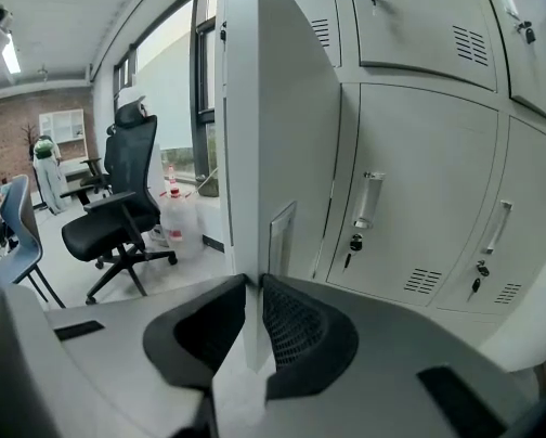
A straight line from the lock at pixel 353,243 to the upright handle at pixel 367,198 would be 3.7 inches long.
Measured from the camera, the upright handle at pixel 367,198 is 10.9 inches away.
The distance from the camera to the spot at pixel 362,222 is 11.7 inches.
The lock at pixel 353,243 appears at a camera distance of 12.5 inches.
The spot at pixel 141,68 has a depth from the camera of 52.1 inches.
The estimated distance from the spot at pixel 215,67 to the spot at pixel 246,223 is 16.8 inches.
